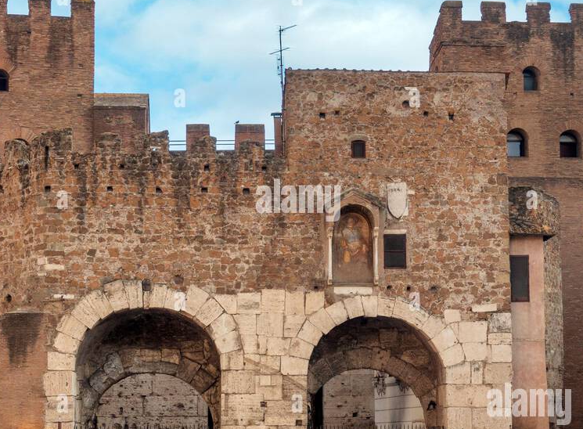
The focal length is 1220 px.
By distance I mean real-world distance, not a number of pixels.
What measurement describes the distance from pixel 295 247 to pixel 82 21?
1500 centimetres

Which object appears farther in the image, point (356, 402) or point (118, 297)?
point (356, 402)

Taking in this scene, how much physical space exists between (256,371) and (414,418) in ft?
21.7

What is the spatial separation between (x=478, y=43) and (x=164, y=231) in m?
15.7

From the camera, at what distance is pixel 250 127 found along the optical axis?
41601 mm

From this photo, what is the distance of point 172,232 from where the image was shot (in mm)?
27965

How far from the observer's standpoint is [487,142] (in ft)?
95.6

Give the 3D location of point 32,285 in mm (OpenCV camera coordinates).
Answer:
(-5822, 1592, 27523)

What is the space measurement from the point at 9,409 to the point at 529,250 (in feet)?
41.3

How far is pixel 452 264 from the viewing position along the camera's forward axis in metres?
28.5

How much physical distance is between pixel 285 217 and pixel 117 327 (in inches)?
191

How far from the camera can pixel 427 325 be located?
28144 millimetres

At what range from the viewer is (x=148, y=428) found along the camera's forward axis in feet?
123

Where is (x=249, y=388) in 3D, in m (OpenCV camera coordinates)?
(-0.95, 3.93, 27.55)

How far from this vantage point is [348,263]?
93.6 ft

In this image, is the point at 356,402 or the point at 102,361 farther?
the point at 356,402

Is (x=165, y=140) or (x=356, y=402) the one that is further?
(x=356, y=402)

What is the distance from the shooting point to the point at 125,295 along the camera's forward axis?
2752cm

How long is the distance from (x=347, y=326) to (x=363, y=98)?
18.1ft

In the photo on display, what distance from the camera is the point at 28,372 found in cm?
2703

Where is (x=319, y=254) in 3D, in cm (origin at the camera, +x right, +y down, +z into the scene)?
(65, 93, 2836)
